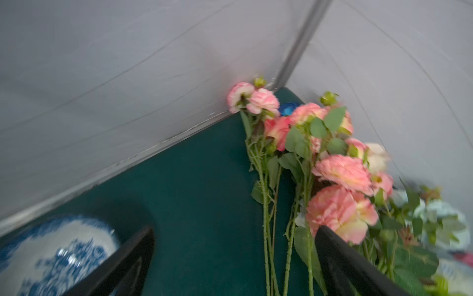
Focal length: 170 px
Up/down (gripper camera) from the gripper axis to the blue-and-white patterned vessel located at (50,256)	Down.
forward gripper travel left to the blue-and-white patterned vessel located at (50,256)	1.8 inches.
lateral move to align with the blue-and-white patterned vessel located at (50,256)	7.7 inches left.
